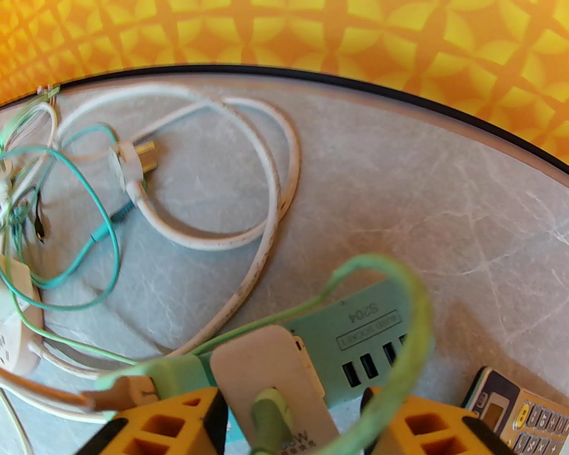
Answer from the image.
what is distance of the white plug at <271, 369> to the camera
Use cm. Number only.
8.6
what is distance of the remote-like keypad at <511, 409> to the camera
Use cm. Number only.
11.9
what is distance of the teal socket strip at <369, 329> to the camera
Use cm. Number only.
13.6
